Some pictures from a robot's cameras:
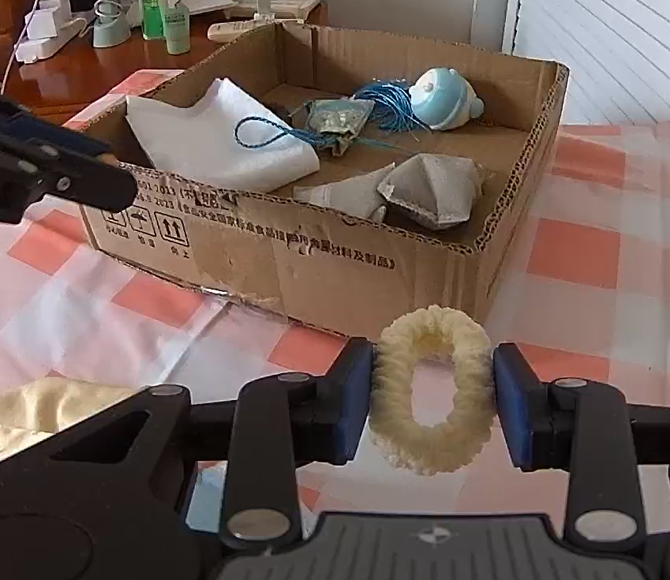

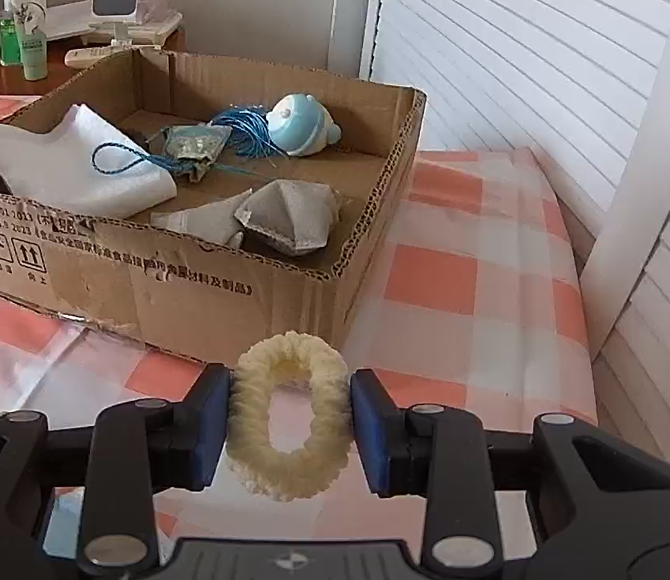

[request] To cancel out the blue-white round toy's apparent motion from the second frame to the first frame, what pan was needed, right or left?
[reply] right
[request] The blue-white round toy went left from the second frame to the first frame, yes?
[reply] no
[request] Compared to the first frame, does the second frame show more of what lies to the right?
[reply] yes
